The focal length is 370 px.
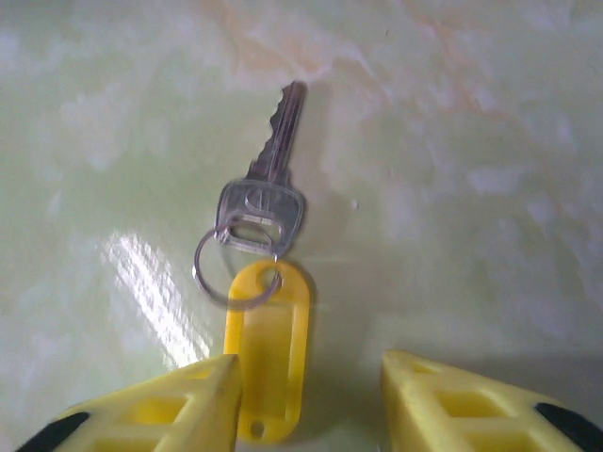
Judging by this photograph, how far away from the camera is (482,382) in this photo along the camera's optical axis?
0.072 meters

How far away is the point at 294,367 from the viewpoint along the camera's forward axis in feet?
0.323

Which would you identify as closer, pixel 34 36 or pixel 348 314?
pixel 348 314

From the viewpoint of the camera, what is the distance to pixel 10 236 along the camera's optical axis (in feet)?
0.367

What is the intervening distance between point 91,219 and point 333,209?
0.239ft

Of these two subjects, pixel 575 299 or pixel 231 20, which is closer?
pixel 575 299

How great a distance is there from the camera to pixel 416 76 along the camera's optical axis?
108mm

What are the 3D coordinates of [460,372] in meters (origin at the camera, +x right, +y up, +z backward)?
(0.033, -0.031, -0.077)

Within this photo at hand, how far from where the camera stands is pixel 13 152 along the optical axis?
11.6cm

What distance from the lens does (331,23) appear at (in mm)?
113

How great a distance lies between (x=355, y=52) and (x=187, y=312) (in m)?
0.092

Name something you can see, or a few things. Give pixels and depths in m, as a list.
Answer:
- yellow tag [268,348]: 0.100 m
- silver key [268,192]: 0.106 m

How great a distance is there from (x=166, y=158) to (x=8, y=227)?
0.176 feet

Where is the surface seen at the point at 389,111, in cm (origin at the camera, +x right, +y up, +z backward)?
(2.5, 3.4, -10.7)

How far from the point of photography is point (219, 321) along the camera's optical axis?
4.04 inches

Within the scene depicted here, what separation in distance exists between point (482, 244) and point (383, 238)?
0.027 meters

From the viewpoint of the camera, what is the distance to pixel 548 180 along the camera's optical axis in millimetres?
101
